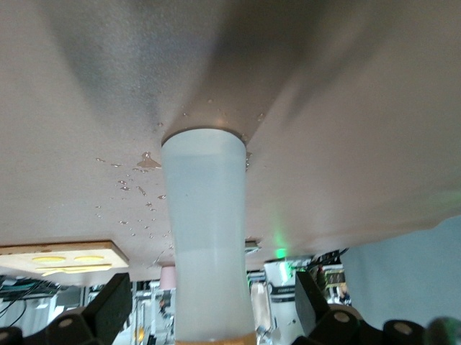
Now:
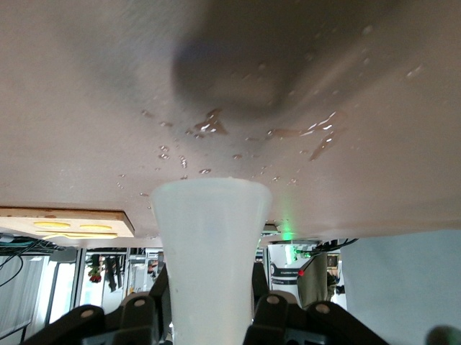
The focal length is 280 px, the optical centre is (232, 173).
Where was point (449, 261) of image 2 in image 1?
[443, 263]
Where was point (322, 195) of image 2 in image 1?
[275, 208]
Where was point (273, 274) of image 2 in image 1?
[271, 293]
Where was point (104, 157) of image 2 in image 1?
[80, 193]
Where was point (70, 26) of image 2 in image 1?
[37, 118]
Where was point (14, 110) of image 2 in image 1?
[8, 166]
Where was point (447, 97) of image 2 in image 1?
[299, 128]
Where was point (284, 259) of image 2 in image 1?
[280, 277]
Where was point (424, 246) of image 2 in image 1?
[418, 250]
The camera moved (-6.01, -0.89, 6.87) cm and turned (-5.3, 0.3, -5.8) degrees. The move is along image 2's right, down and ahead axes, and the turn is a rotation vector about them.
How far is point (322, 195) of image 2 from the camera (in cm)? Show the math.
Same point in image 1: (275, 208)
Lens distortion: small
Without the rotation = (275, 208) rotated by (5.3, -0.3, 5.8) degrees = (271, 186)
Shift in x = 271 - 322 = -51 px
Pixels from centre = 271 - 232 = 39 px
Depth = (focal length * move right - pixels from centre * move ahead) / shift = (280 * (-6.01) - 39 * 6.87) / (-51) = (-1682.8 - 267.93) / (-51) = -1950.73 / (-51) = 38.2 cm
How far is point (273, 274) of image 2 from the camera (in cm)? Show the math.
Same point in image 1: (271, 293)
Lens distortion: small
Without the rotation = (271, 293) rotated by (5.3, -0.3, 5.8) degrees = (258, 266)
Shift in x = 258 - 273 = -15 px
Pixels from centre = 258 - 232 = 26 px
Depth = (focal length * move right - pixels from centre * move ahead) / shift = (280 * (-6.01) - 26 * 6.87) / (-15) = (-1682.8 - 178.62) / (-15) = -1861.42 / (-15) = 124.1 cm
